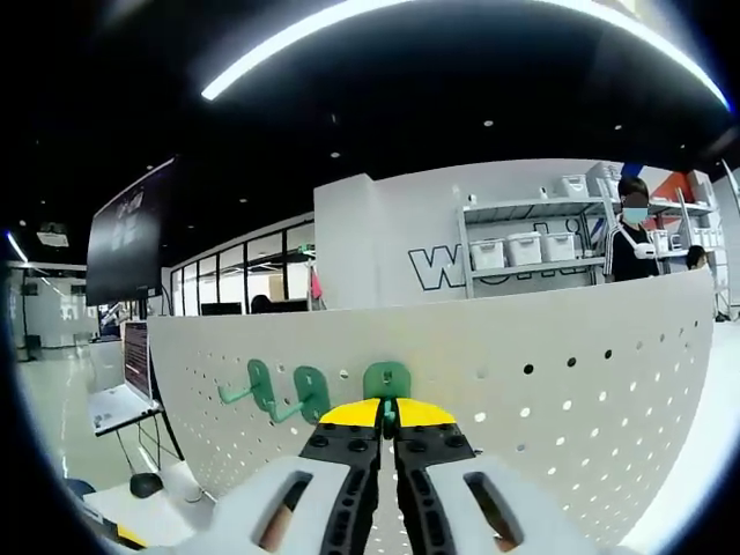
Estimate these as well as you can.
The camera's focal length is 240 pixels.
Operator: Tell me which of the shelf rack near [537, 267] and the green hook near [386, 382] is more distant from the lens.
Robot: The shelf rack is further away.
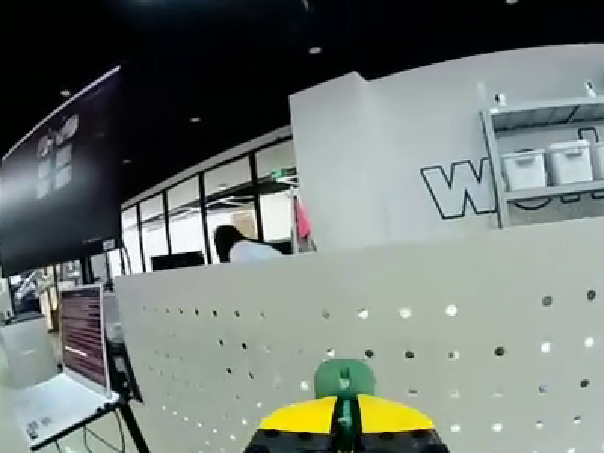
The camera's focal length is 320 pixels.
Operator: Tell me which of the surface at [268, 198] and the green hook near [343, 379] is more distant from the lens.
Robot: The surface at [268, 198] is further away.
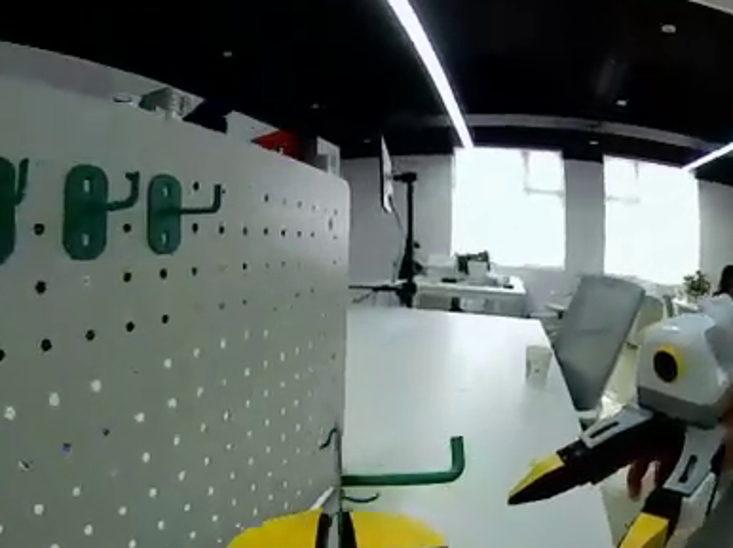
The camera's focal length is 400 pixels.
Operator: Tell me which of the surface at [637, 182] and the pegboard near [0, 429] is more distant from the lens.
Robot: The surface at [637, 182] is further away.
